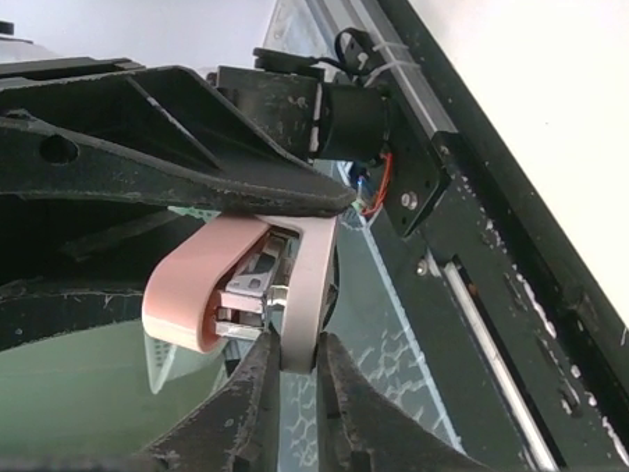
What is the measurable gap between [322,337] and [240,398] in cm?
4.1

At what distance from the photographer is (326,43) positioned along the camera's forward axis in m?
0.629

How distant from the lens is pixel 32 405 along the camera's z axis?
4.777 feet

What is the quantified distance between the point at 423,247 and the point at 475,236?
0.057 meters

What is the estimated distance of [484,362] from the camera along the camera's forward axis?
40.2 cm

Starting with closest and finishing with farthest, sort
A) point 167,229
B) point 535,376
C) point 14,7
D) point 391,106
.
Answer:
point 167,229, point 535,376, point 391,106, point 14,7

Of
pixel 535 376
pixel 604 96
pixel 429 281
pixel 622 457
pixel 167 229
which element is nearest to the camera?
pixel 167 229

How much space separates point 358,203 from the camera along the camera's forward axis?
1.777 ft

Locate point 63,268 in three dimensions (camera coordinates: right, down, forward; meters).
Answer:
(-0.077, 0.010, 0.182)

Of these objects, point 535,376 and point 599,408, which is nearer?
point 599,408

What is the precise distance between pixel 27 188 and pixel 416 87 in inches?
14.74

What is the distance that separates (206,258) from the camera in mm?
150

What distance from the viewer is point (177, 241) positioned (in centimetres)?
20.2

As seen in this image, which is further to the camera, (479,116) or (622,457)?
(479,116)

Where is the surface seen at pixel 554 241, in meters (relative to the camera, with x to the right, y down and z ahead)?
(0.144, 0.004, 0.361)

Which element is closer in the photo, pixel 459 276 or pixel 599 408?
pixel 599 408

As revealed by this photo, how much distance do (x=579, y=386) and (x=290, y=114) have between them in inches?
10.29

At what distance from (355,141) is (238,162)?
0.315 m

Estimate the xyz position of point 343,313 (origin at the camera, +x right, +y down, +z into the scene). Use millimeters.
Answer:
(28, 76, 581)

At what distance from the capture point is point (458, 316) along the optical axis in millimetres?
427

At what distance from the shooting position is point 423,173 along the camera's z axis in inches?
18.07

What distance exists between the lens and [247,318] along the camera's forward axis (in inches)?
5.82

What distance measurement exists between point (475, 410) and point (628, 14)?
25.6cm
